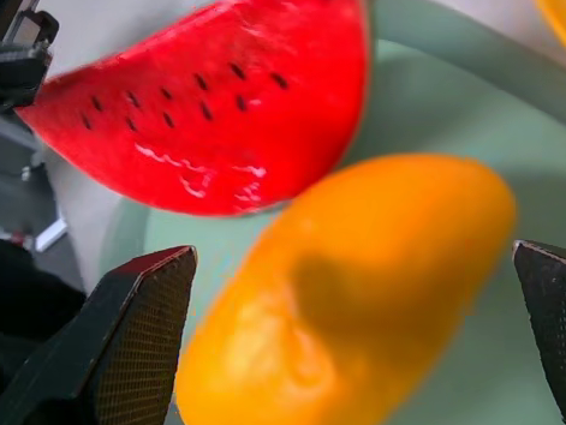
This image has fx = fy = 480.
What's the depth of the mango seen at x=346, y=303 in this frame (centimeters)? Reply in plain English. I'd estimate 12 centimeters.
